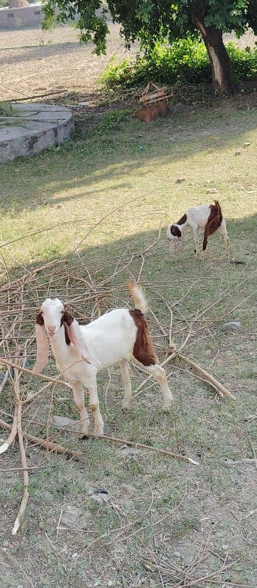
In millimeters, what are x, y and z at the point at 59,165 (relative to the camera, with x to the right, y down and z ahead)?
(-984, -1830, 10229)

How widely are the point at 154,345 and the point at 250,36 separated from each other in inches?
675

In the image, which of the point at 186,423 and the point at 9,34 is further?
the point at 9,34

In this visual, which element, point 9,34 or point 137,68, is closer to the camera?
point 137,68

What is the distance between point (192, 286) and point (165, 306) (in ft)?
1.34

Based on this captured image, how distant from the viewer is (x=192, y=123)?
38.8 ft

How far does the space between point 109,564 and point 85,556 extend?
105 mm

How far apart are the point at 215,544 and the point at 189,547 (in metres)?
0.11

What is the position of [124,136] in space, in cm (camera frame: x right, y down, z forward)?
(-6, -250, 1136)

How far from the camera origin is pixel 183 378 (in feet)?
14.1

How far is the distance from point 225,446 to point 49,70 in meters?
16.6

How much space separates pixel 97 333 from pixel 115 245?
3.14 m

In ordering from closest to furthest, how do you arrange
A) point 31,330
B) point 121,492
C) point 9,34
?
point 121,492
point 31,330
point 9,34

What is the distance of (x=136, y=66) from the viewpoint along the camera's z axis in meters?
15.4

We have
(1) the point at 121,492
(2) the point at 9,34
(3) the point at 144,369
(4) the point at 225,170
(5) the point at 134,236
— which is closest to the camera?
(1) the point at 121,492

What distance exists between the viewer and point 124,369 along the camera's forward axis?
3.89 metres

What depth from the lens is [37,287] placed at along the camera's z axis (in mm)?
5304

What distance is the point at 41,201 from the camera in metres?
8.61

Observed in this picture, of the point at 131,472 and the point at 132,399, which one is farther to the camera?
the point at 132,399

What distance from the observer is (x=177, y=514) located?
3143 millimetres

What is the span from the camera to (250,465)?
3452 millimetres

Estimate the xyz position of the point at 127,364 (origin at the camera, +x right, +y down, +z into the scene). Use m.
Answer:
(0.00, 0.38, 3.89)

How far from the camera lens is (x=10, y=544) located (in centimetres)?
301
